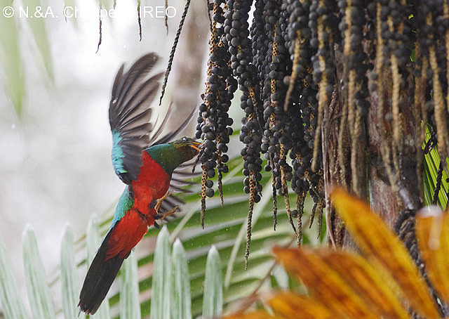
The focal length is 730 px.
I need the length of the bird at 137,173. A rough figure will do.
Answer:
410 mm
